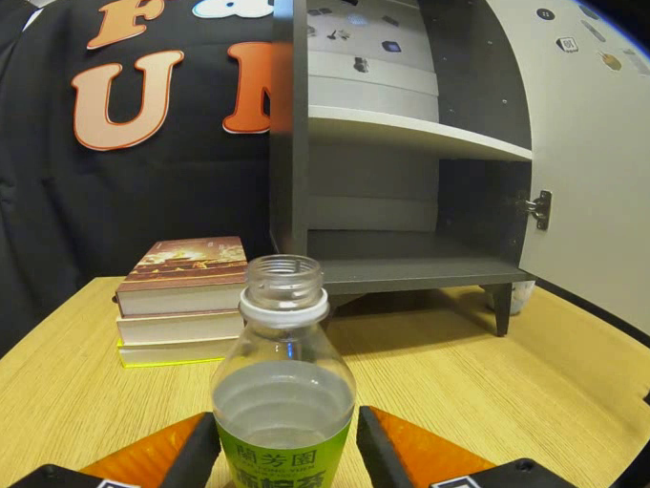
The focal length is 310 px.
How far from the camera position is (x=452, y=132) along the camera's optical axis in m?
0.321

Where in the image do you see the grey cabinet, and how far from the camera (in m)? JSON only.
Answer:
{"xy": [401, 123], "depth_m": 0.306}

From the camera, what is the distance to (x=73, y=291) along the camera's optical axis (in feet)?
2.256

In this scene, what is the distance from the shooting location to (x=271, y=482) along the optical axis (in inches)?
3.75

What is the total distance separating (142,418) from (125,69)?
2.857 ft

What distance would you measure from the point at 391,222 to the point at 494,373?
386 mm

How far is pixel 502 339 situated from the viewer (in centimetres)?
41.9

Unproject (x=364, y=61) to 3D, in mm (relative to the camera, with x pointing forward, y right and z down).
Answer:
(544, 99, -449)

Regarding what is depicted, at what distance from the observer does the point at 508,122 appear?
41.7 centimetres

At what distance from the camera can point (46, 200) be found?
585mm

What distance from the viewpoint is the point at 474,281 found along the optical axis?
0.369 metres

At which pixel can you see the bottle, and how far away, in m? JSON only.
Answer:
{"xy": [285, 399], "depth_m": 0.099}

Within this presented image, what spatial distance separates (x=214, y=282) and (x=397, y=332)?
281 millimetres

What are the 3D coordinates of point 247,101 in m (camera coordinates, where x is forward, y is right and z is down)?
(0.633, -0.167, -0.388)

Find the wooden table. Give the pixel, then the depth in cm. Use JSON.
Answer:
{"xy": [75, 380], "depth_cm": 25.0}

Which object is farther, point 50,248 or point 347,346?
point 50,248

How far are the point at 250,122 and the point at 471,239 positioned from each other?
1.808ft

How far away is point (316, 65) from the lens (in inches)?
20.80

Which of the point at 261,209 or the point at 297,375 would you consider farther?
the point at 261,209

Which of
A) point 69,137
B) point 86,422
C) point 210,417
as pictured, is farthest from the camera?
point 69,137
